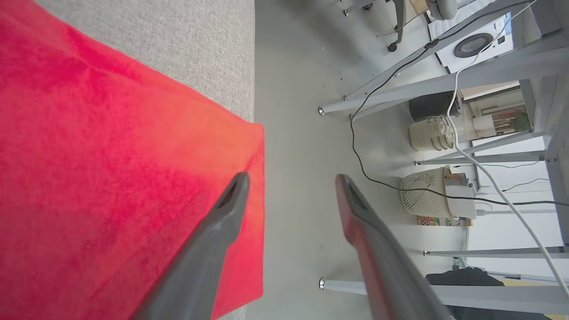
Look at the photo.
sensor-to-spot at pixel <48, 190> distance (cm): 10
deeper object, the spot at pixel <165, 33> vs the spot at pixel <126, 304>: spot at pixel <165, 33>
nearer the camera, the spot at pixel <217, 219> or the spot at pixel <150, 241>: spot at pixel <217, 219>
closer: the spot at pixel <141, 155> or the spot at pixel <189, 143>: spot at pixel <141, 155>
